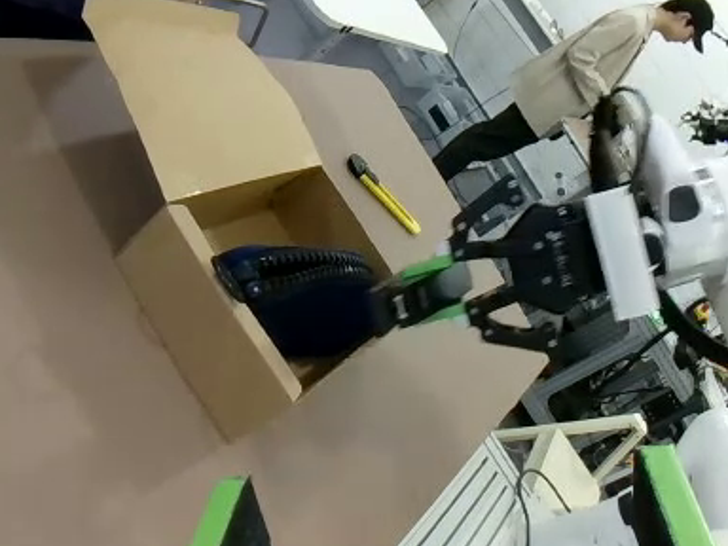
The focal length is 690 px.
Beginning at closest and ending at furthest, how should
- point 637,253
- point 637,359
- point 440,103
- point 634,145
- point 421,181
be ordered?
point 637,253 < point 634,145 < point 421,181 < point 637,359 < point 440,103

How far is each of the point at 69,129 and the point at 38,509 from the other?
0.338 m

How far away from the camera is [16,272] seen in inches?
18.69

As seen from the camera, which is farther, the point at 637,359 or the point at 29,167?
the point at 637,359

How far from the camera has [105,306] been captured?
0.526 metres

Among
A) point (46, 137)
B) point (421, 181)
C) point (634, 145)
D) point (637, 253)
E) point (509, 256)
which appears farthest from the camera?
point (421, 181)

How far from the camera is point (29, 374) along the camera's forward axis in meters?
0.445

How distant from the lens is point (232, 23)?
700mm

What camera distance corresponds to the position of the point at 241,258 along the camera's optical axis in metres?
0.537

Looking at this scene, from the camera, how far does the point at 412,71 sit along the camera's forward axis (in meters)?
4.120

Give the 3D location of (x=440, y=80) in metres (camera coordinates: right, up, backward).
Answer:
(0.467, 1.210, -4.191)

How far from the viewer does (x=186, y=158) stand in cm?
54.8

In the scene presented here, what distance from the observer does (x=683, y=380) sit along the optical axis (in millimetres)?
2376

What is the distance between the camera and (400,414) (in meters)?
0.747

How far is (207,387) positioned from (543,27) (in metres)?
3.397

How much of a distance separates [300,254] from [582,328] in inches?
96.97

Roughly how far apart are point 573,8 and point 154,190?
3.951m

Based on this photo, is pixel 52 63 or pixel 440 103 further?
pixel 440 103

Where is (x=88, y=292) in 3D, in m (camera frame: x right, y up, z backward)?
(-0.220, -0.015, -0.518)

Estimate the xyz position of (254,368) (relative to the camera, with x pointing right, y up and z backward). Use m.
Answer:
(-0.084, -0.073, -0.522)

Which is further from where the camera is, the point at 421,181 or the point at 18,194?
the point at 421,181

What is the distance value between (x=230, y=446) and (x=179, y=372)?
7.4 centimetres

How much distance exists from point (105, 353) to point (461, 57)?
4.167m
